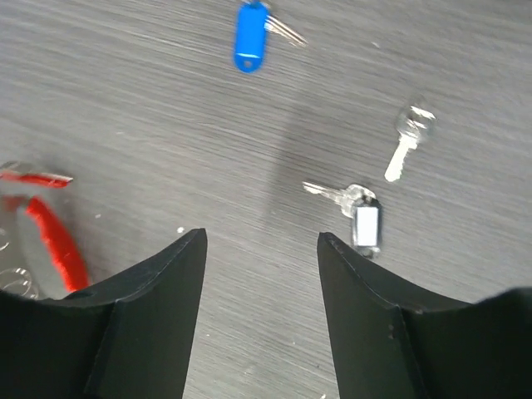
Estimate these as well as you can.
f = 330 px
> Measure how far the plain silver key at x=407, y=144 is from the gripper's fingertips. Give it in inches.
approx. 5 inches
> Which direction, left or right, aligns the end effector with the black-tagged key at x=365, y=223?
right
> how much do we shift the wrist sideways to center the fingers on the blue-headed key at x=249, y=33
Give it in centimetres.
left by 1 centimetre
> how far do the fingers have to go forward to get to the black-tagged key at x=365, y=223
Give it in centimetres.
approx. 6 centimetres
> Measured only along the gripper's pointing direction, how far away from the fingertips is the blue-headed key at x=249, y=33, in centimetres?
approx. 16 centimetres
